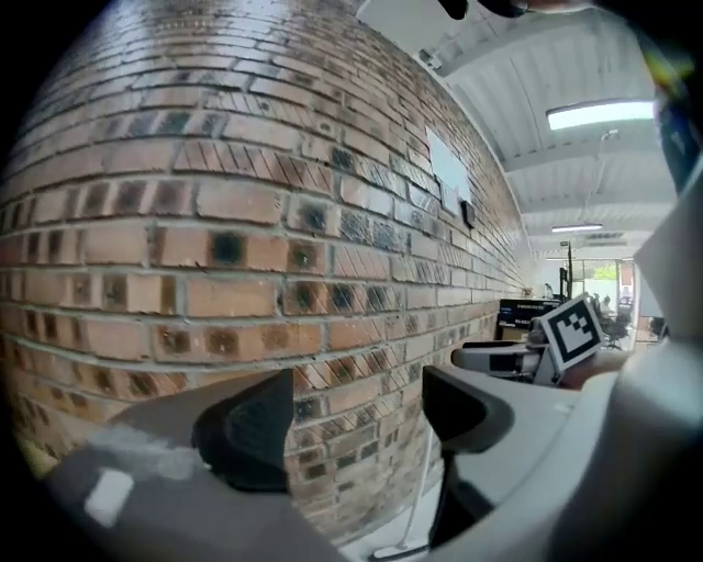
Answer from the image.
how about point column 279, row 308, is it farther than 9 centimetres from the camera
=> Yes
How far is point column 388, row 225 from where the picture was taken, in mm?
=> 306 millimetres
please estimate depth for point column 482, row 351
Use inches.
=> 6.7 inches
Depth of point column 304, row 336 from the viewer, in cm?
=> 22.5 centimetres
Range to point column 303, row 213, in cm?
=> 21.9 centimetres
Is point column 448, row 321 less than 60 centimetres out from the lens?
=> Yes
